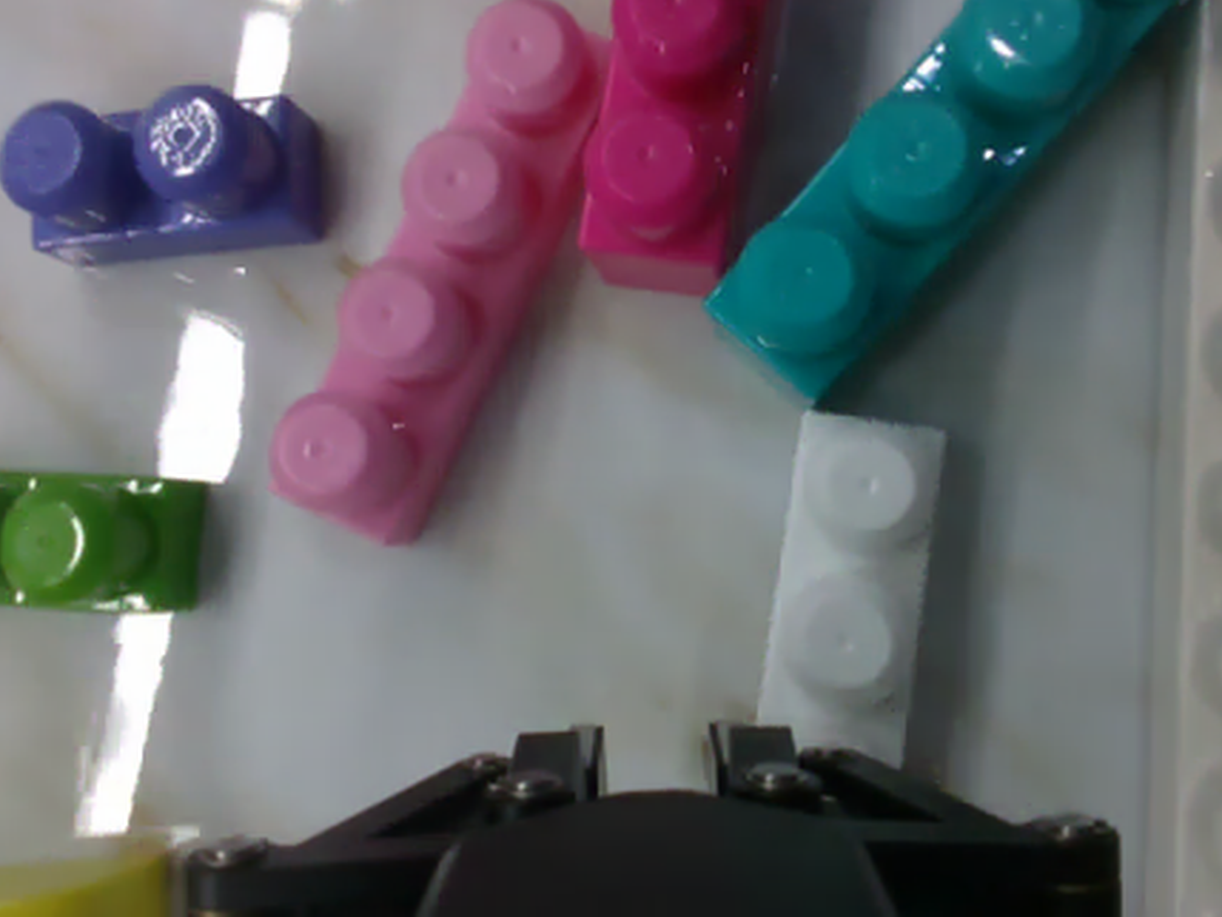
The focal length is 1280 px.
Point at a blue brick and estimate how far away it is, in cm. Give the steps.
Pixel: (955, 135)
Endpoints: (913, 66), (1030, 170)
Size in the image = √((1030 - 913)² + (170 - 66)²) = 157 px
Actual size ≈ 3.2 cm
Depth = focal length · actual size / size in the image = 1280 · 3.2 / 157 = 26.1 cm
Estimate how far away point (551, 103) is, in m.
0.28
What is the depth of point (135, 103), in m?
0.33
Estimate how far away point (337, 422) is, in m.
0.27
